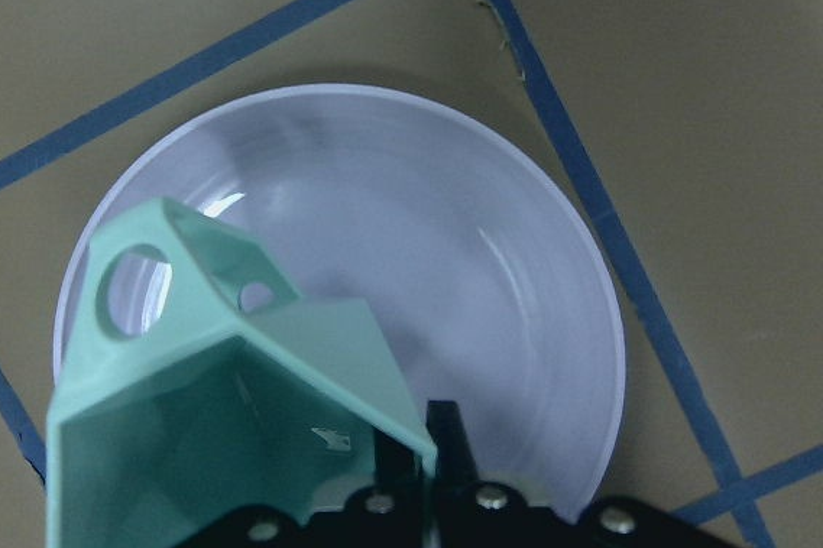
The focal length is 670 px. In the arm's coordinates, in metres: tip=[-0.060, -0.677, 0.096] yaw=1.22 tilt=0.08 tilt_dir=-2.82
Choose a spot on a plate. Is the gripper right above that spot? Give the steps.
Plate: pixel (381, 195)
Going straight down, the gripper lands at: (411, 344)
Error right in the picture ≈ -0.010 m
Error up in the picture ≈ 0.057 m
Picture right, in the arm's axes = (cos(yaw), sin(yaw)) = (cos(1.22), sin(1.22)) = (0.344, 0.939)
Picture up, in the arm's axes = (-sin(yaw), cos(yaw)) = (-0.939, 0.344)
Move = error right × picture right + error up × picture up = -0.010 × (0.344, 0.939) + 0.057 × (-0.939, 0.344) = (-0.057, 0.010) m
Target = tip + move = (-0.060, -0.677) + (-0.057, 0.010) = (-0.117, -0.667) m
Length of the move = √((-0.057)² + 0.010²) = 0.058 m
Lined up (within 0.02 m)? 0.058 ≥ 0.02, so no
